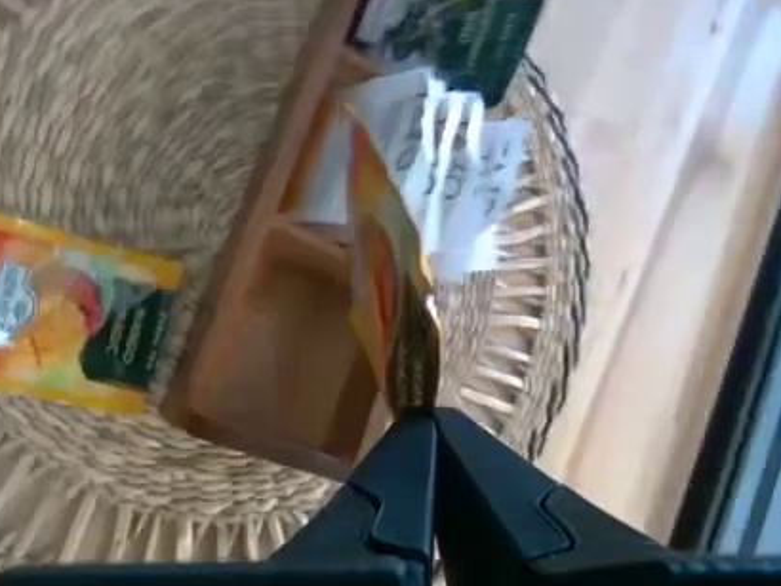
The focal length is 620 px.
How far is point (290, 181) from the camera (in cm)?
23.7
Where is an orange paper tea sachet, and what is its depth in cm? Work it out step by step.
Position in the image: (58, 320)
Opposite edges: (35, 397), (77, 239)
Size in the image = sqrt((77 - 35)**2 + (397 - 239)**2) = 163 px
Physical size ~ 6.2 cm
Distance from the camera = focal length * physical size / size in the image = 620 * 6.2 / 163 = 23.6 cm
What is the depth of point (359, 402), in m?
0.237
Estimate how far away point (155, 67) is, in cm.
25.7
